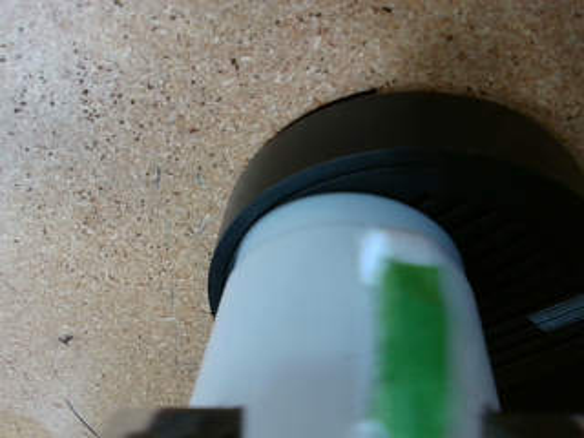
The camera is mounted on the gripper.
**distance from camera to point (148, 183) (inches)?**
7.2

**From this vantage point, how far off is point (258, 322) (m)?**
0.117

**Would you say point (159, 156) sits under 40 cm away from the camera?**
yep

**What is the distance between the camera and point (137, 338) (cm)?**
23.8

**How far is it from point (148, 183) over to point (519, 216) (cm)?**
11.3

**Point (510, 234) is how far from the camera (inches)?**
5.6

